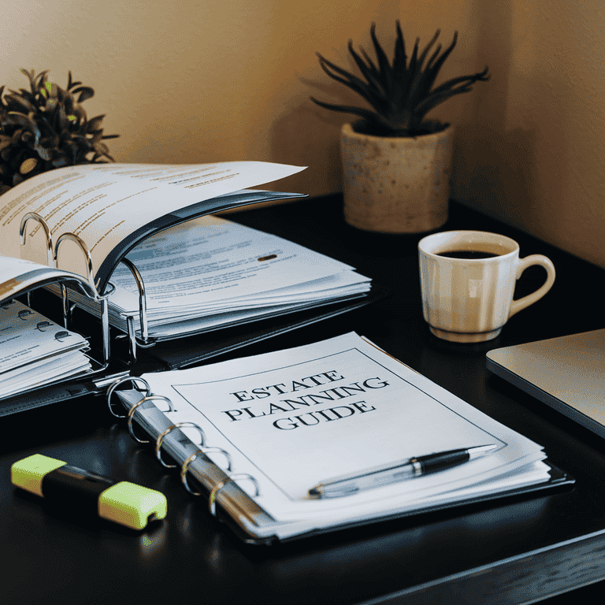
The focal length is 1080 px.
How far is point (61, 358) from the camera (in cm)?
72.7
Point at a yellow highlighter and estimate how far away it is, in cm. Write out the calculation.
Position in the image: (89, 491)
Endpoints: (10, 468), (165, 515)
Span in pixels = √((165 - 10)² + (515 - 468)²) = 162 px
Real span ≈ 9.3 cm
Distance = focal length × real span / span in pixels = 1080 × 9.3 / 162 = 62.0 cm
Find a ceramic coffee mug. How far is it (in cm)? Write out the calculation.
Position in the image: (473, 283)
Endpoints: (423, 294), (554, 265)
Span in pixels = √((554 - 423)² + (294 - 265)²) = 134 px
Real span ≈ 10.2 cm
Distance = focal length × real span / span in pixels = 1080 × 10.2 / 134 = 82.2 cm
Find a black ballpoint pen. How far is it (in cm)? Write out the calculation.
Position in the image: (397, 472)
Endpoints: (309, 494), (496, 447)
Span in pixels = √((496 - 309)² + (494 - 447)²) = 193 px
Real span ≈ 11.2 cm
Distance = focal length × real span / span in pixels = 1080 × 11.2 / 193 = 62.7 cm
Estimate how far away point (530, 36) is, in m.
1.069
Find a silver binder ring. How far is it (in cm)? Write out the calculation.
Position in the image: (193, 458)
Endpoints: (181, 480), (222, 448)
Span in pixels = √((222 - 181)² + (480 - 448)²) = 52 px
Real span ≈ 3.1 cm
Distance = focal length × real span / span in pixels = 1080 × 3.1 / 52 = 64.4 cm
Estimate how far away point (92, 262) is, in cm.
76.1
